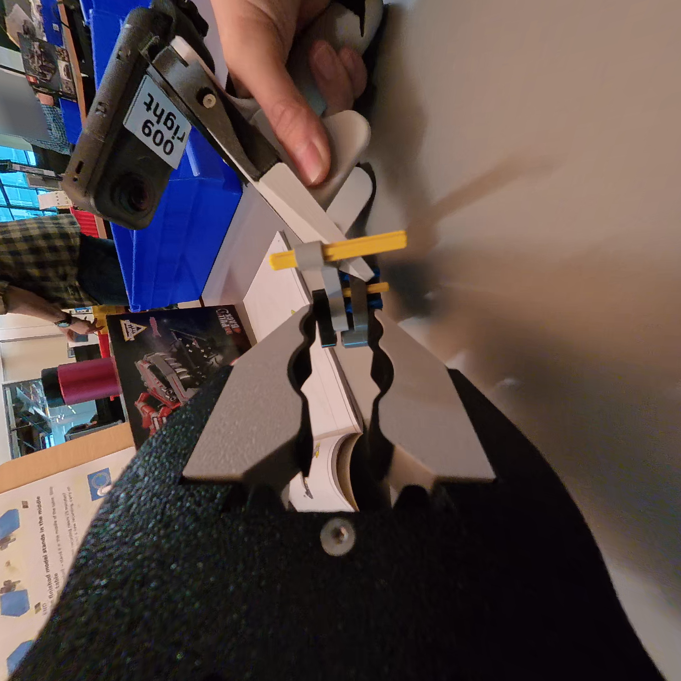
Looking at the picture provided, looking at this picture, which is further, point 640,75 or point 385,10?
point 385,10

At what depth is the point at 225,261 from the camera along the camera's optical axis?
39.7 cm

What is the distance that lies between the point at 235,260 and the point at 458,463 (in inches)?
14.59

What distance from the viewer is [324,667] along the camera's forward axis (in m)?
0.037

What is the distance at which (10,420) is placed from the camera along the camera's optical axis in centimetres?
465.3

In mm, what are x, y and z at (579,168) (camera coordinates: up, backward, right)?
(66, -110, 92)

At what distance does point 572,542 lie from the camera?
53 millimetres

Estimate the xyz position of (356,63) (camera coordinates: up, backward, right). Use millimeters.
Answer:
(145, -150, 8)

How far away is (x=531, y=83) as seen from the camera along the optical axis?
0.385 ft

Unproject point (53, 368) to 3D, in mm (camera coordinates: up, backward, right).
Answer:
(-40, -401, -402)

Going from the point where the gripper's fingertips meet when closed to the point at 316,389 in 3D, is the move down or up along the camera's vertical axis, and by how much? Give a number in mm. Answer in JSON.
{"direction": "down", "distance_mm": 61}

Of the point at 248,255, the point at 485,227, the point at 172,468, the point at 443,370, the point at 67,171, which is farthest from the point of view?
the point at 248,255

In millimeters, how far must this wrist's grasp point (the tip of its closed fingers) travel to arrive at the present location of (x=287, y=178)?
67

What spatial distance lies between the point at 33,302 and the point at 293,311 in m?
1.654

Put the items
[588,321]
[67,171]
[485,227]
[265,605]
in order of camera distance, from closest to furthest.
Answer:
[265,605], [588,321], [485,227], [67,171]

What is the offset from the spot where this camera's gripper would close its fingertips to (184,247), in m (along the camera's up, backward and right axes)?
(0.105, -0.214, -0.200)

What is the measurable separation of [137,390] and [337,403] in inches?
7.97

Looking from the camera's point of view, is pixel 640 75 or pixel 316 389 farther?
pixel 316 389

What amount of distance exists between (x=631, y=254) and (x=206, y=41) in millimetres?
470

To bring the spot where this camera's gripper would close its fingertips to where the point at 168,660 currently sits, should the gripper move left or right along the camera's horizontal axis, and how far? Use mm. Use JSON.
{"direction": "left", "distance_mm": 23}

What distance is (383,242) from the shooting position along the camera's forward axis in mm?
100

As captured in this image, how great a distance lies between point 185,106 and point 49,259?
164.0 centimetres

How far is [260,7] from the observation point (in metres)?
0.115

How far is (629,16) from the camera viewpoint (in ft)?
0.312

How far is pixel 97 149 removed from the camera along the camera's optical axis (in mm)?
155

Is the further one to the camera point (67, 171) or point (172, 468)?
point (67, 171)

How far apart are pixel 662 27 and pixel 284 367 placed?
6.38 inches
